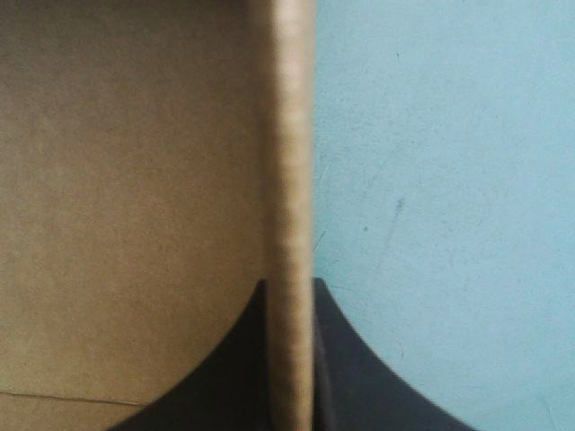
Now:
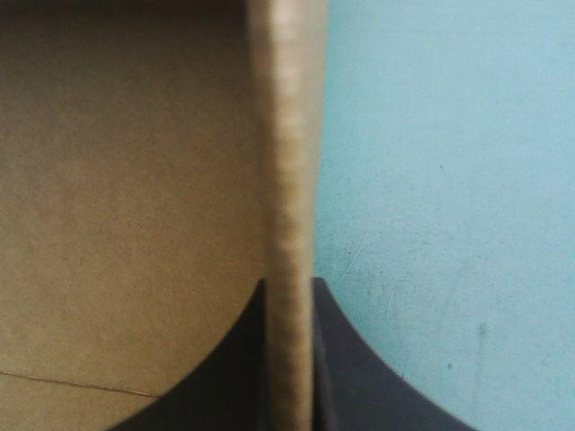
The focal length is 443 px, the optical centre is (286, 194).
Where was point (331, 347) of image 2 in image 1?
on the gripper
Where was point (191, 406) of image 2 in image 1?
on the gripper
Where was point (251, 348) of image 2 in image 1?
on the gripper
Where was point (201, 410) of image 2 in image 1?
on the gripper
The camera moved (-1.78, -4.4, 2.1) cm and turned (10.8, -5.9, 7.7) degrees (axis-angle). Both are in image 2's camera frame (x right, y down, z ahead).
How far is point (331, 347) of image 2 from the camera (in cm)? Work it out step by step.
Same point in image 1: it moves with the camera, so can't triangulate
Estimated depth ~ 8.4 cm
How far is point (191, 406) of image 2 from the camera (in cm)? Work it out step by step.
Same point in image 1: it moves with the camera, so can't triangulate
Estimated depth ~ 6.4 cm
